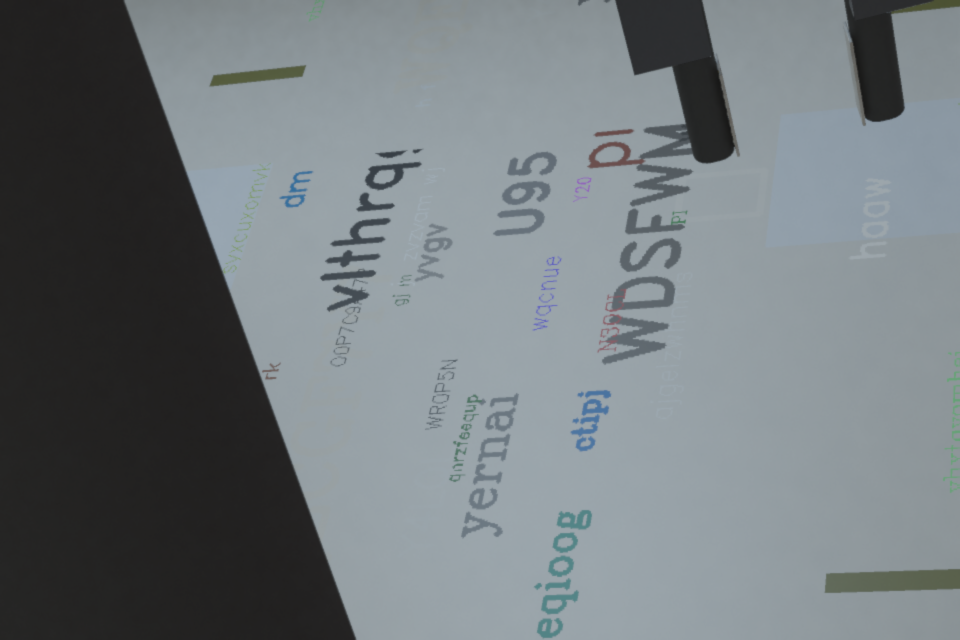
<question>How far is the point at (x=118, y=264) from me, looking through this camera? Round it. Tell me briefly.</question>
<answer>The depth at the point at (x=118, y=264) is 22 cm.</answer>
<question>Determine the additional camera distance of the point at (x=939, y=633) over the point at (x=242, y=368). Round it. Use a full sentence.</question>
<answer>Behind the point at (x=242, y=368), at a greater camera distance, sits the point at (x=939, y=633), by 53 cm.</answer>
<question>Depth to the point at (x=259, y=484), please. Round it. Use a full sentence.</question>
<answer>The picture puts the point at (x=259, y=484) at a depth of 24 cm.</answer>
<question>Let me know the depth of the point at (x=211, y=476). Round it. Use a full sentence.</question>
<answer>The range from the camera to the point at (x=211, y=476) is 23 cm.</answer>
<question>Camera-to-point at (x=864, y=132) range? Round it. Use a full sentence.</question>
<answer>Looking through the camera, the point at (x=864, y=132) is about 96 cm away.</answer>
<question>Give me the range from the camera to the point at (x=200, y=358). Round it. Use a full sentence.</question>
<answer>In camera coordinates, the point at (x=200, y=358) has a depth of 23 cm.</answer>
